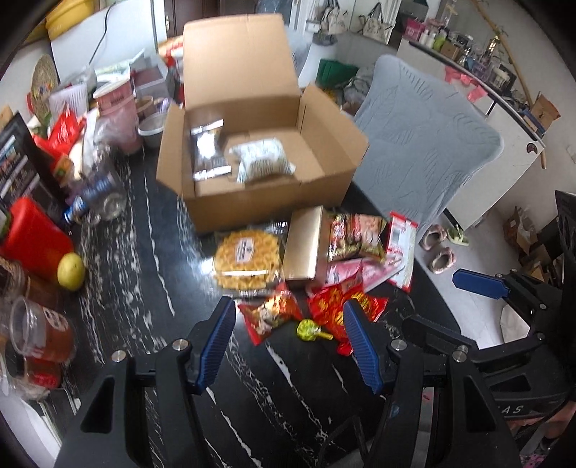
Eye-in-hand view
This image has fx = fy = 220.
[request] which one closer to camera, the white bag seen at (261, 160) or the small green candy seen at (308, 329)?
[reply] Weighing the white bag seen at (261, 160) against the small green candy seen at (308, 329) for camera distance, the nearer is the small green candy.
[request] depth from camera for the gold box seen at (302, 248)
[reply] The camera's distance to the gold box seen at (302, 248) comes out to 269 millimeters.
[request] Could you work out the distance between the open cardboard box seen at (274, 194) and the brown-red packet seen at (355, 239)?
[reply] A straight line from the open cardboard box seen at (274, 194) to the brown-red packet seen at (355, 239) would be 122 millimeters long.
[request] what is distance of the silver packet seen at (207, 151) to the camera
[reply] The estimated depth of the silver packet seen at (207, 151) from the camera is 343 millimeters.
